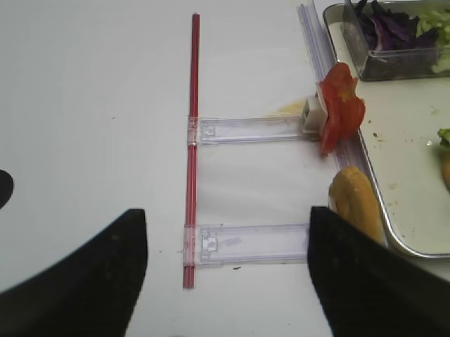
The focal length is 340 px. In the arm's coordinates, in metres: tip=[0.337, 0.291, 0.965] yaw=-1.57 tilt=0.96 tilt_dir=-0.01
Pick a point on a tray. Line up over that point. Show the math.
Tray: at (394, 242)
Where the gripper would land: (221, 320)
Offset right in the image ≈ 0.157 m
Offset up in the image ≈ 0.060 m
Image right, in the arm's axes = (cos(yaw), sin(yaw)) = (cos(-1.57), sin(-1.57)) = (0.001, -1.000)
Image up, in the arm's axes = (-sin(yaw), cos(yaw)) = (1.000, 0.001)
Move = offset right × image right + offset up × image up = 0.157 × (0.001, -1.000) + 0.060 × (1.000, 0.001) = (0.060, -0.157) m
Target = tip + move = (0.337, 0.291) + (0.060, -0.157) = (0.397, 0.134) m
Length of the move = √(0.060² + (-0.157)²) = 0.168 m
Lined up already (within 0.02 m)? 0.168 ≥ 0.02, so no
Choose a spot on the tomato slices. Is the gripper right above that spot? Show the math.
Tomato slices: at (339, 107)
Where the gripper would land: (221, 320)
Offset right in the image ≈ 0.125 m
Offset up in the image ≈ 0.195 m
Image right, in the arm's axes = (cos(yaw), sin(yaw)) = (cos(-1.57), sin(-1.57)) = (0.001, -1.000)
Image up, in the arm's axes = (-sin(yaw), cos(yaw)) = (1.000, 0.001)
Move = offset right × image right + offset up × image up = 0.125 × (0.001, -1.000) + 0.195 × (1.000, 0.001) = (0.195, -0.125) m
Target = tip + move = (0.337, 0.291) + (0.195, -0.125) = (0.532, 0.166) m
Length of the move = √(0.195² + (-0.125)²) = 0.232 m
Lined up (within 0.02 m)? 0.232 ≥ 0.02, so no
